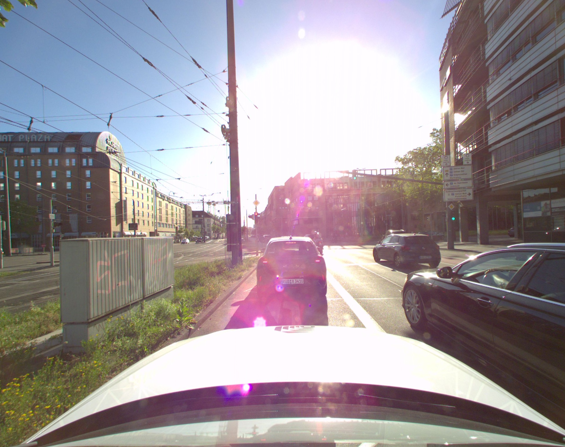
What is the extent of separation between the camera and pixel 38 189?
203ft

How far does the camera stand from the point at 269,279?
5723 mm

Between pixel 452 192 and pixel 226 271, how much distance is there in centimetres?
1989

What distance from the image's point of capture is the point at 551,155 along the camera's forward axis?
13560mm

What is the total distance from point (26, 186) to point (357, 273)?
83.0 m

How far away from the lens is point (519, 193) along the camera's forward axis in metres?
21.8

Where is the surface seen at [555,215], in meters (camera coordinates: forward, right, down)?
(15.50, 17.84, -0.51)

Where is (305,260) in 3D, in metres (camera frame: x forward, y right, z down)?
(5.52, 0.53, 0.82)

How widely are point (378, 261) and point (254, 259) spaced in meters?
6.47

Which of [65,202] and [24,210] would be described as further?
[65,202]

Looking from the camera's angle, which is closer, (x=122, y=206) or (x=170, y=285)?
(x=170, y=285)

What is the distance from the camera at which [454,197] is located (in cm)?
1992

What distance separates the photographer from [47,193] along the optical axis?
61412mm

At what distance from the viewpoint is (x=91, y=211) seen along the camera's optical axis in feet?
202

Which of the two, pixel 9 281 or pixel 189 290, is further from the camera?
pixel 9 281

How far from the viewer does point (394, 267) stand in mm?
10304

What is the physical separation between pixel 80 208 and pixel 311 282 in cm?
7453

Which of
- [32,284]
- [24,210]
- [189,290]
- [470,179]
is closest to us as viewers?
[189,290]

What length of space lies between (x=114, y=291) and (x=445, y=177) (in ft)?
76.9

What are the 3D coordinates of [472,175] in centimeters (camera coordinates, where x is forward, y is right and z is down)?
(1968, 1547, -384)

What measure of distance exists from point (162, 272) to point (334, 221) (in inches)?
2497

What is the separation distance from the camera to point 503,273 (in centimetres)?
270

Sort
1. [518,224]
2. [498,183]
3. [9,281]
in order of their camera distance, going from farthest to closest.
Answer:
[518,224], [498,183], [9,281]
